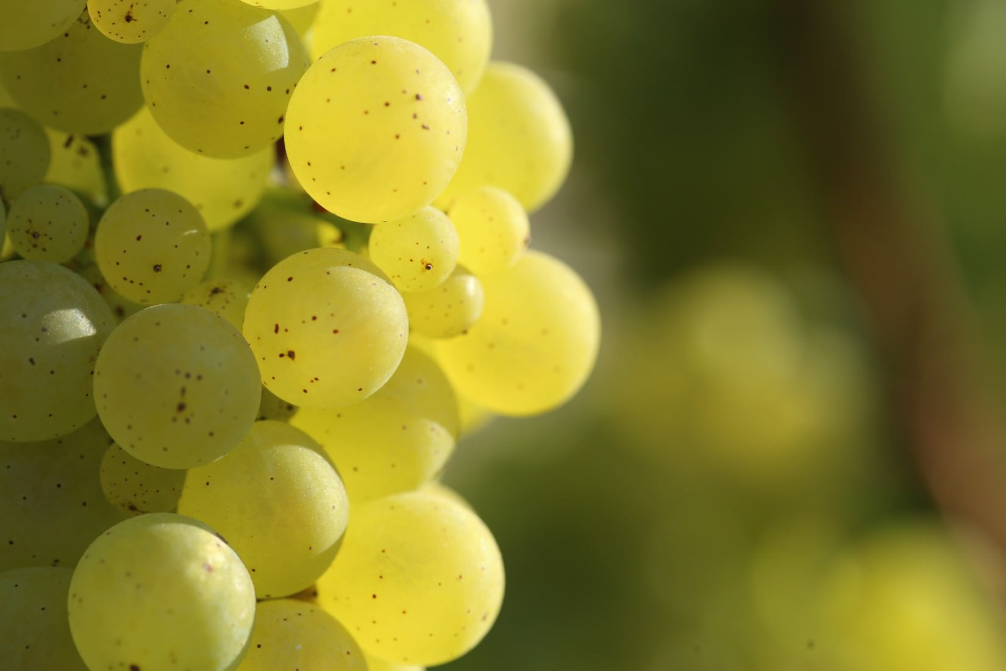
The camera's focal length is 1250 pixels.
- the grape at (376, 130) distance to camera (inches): 4
